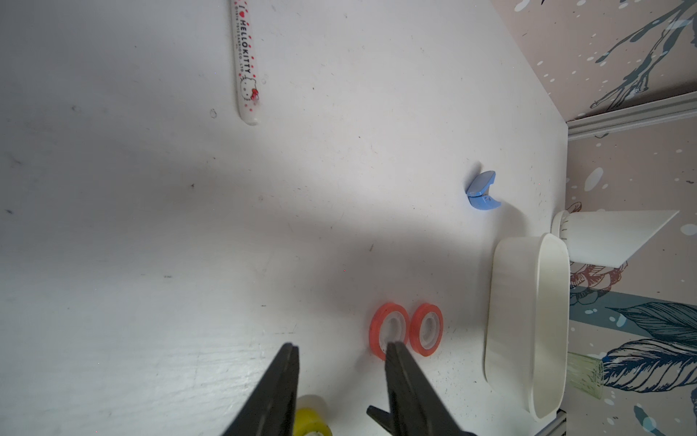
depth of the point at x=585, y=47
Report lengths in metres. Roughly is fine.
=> 0.51 m
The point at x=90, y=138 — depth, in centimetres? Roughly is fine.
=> 13 cm
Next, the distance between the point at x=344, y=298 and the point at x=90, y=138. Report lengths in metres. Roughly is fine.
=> 0.20 m
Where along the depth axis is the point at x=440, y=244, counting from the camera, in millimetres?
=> 313 mm
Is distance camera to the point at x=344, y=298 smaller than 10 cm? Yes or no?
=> no
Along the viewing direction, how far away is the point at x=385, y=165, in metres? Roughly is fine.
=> 0.26 m
